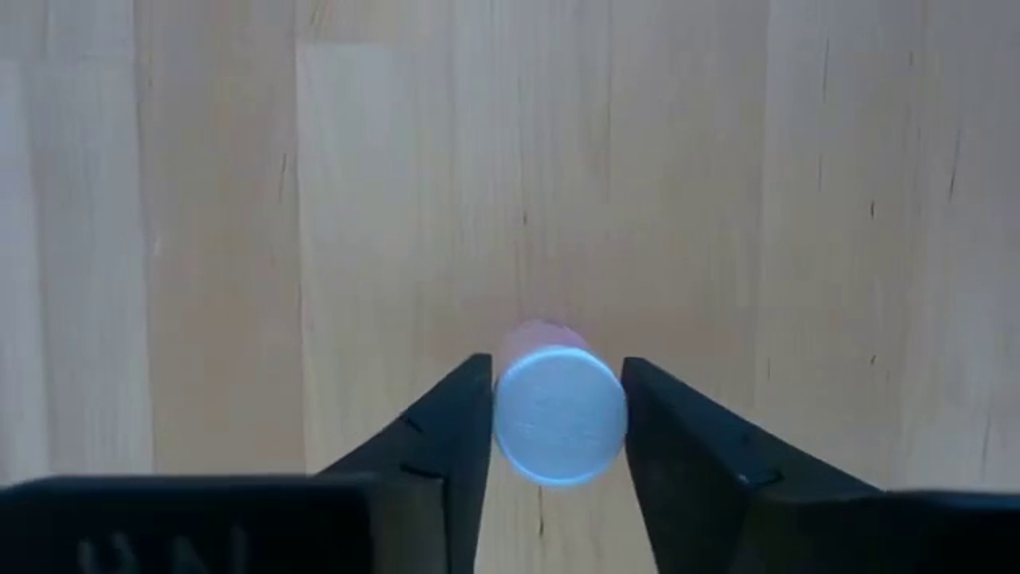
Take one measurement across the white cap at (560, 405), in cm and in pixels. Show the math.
Real span: about 2.9 cm
Edges: (560, 346), (560, 485)
Apparent span = 485 - 346 = 139 px
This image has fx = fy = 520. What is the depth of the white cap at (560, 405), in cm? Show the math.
Distance = focal length * real span / apparent span = 520 * 2.9 / 139 = 10.8 cm
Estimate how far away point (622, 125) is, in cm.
15.4
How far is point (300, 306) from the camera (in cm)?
15.8
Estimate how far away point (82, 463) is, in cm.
16.1
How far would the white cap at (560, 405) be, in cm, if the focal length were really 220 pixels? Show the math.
Distance = focal length * real span / apparent span = 220 * 2.9 / 139 = 4.6 cm
